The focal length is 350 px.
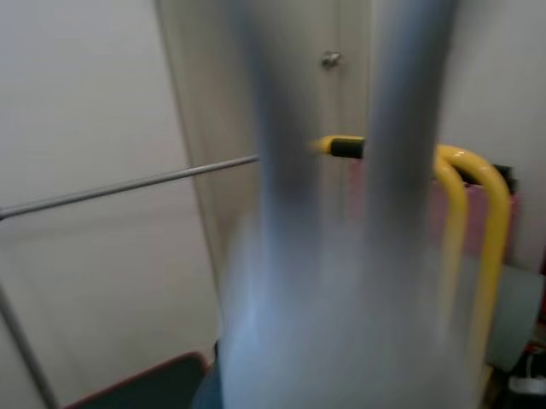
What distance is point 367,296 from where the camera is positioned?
0.110 meters

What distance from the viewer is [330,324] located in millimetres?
74

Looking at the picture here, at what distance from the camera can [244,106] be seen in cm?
103.7

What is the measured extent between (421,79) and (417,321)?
91 mm

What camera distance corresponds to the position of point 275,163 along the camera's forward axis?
6.98 inches

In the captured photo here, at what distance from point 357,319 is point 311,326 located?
2.4cm

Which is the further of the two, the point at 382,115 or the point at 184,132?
the point at 184,132

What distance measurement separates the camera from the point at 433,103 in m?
0.143

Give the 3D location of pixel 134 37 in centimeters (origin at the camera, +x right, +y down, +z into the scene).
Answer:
(-31.4, -36.3, 76.4)

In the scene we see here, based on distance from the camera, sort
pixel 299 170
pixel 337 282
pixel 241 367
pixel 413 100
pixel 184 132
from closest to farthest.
pixel 241 367 < pixel 337 282 < pixel 413 100 < pixel 299 170 < pixel 184 132

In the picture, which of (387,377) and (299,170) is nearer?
(387,377)

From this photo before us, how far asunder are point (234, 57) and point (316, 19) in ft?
1.076

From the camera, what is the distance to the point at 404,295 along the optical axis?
0.355 feet

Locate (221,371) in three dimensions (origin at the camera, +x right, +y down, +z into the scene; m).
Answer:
(-0.009, 0.030, 0.060)

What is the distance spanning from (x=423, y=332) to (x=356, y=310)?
2.1 centimetres

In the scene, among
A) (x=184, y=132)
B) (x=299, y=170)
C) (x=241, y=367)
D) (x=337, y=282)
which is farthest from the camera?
(x=184, y=132)

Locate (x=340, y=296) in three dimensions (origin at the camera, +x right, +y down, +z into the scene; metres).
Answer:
(0.018, 0.027, 0.096)

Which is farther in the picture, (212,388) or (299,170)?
(299,170)

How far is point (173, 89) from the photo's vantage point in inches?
34.40

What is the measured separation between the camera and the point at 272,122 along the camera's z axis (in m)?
0.173

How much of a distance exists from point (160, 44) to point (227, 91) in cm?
22.4

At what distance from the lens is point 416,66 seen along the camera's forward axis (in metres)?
0.102

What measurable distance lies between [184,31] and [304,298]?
2.901 ft
